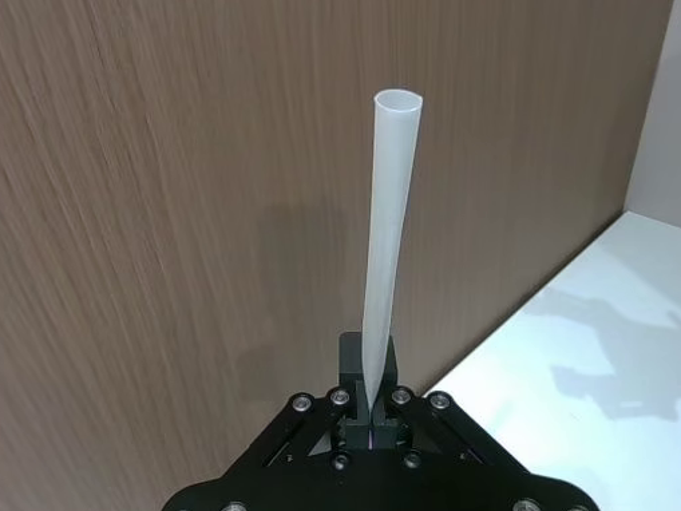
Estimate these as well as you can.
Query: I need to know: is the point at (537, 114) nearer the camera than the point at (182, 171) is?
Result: Nope.
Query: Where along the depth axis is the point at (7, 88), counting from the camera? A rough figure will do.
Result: 16 centimeters.
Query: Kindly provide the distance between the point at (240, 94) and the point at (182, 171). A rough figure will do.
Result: 4 centimeters.
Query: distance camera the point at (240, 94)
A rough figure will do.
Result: 22 centimeters.
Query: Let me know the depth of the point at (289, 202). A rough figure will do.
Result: 27 centimeters.
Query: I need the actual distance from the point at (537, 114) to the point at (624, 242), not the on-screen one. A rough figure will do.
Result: 31 centimeters.
